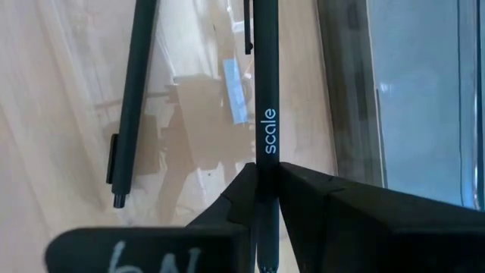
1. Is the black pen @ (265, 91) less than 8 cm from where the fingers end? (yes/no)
Yes.
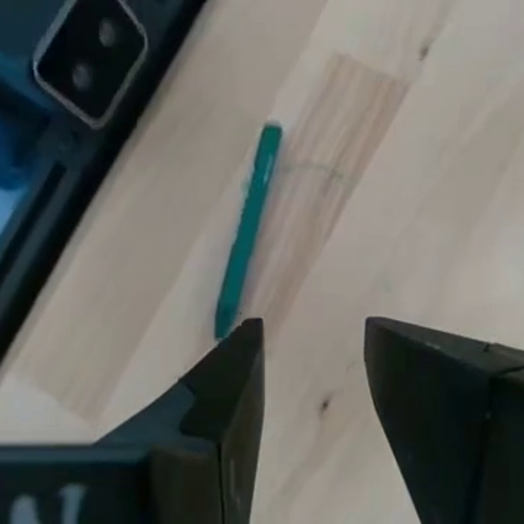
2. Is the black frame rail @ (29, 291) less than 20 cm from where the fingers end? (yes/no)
Yes.
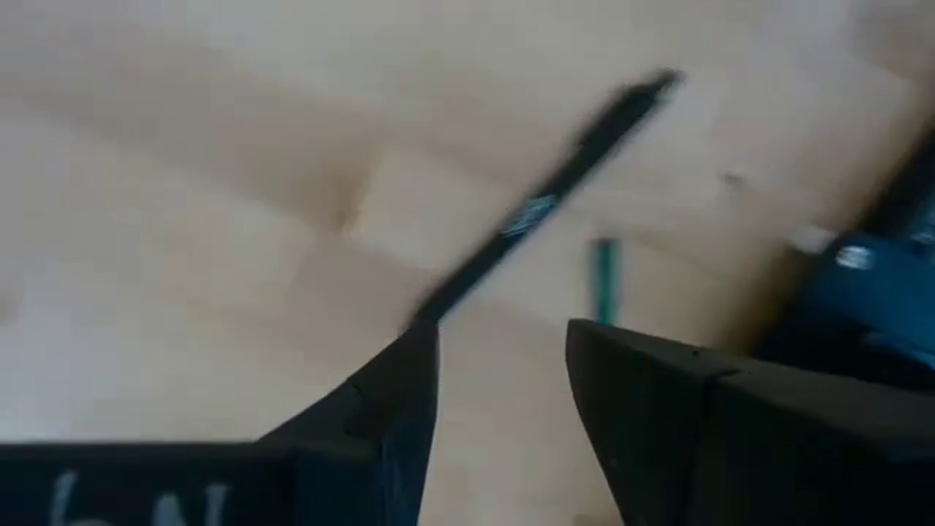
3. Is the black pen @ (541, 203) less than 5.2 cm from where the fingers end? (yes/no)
No.
